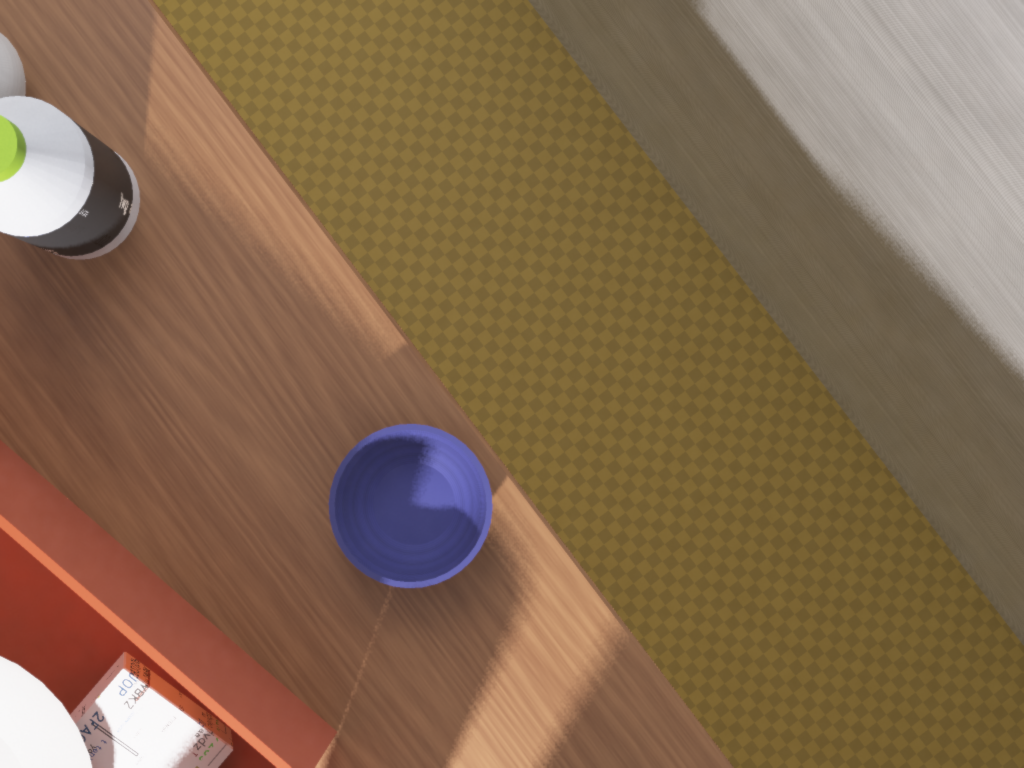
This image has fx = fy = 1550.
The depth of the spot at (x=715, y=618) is 1.523 metres.
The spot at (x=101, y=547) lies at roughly 0.780 metres from the camera.
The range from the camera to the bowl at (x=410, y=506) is 0.813 metres.
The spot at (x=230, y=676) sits 0.750 metres from the camera.
